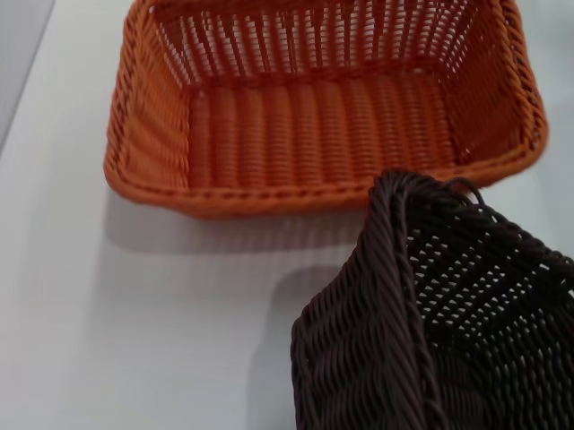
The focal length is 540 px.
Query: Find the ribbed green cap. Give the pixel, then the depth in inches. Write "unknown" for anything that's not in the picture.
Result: unknown
Query: Please identify which of the spot at pixel (x=298, y=43) and the brown basket at (x=431, y=322) is nearest the camera. Write "unknown" for anything that's not in the picture.
Result: The brown basket at (x=431, y=322)
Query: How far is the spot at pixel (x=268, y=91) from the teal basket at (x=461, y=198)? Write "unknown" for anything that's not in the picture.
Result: unknown
Query: Depth of the spot at pixel (x=87, y=365) from the viewer?
Result: 17.7 in
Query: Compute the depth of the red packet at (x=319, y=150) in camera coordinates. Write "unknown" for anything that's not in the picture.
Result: unknown
Query: Which is further into the scene, the spot at pixel (x=474, y=135) or the spot at pixel (x=337, y=79)?
Result: The spot at pixel (x=337, y=79)
